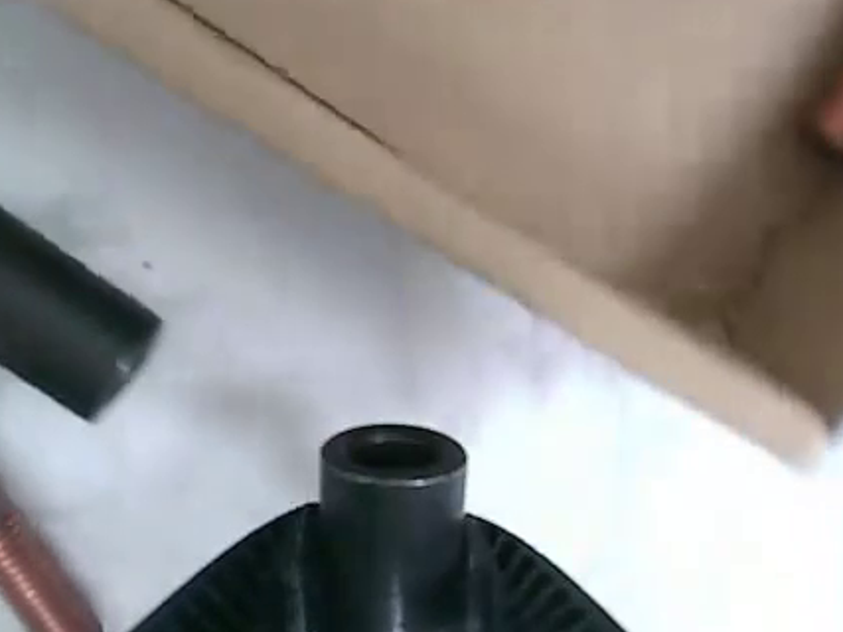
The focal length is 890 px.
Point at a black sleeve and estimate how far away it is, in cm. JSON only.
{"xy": [393, 567], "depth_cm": 11.4}
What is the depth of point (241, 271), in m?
0.130
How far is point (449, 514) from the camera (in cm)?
11.5
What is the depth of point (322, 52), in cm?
12.2
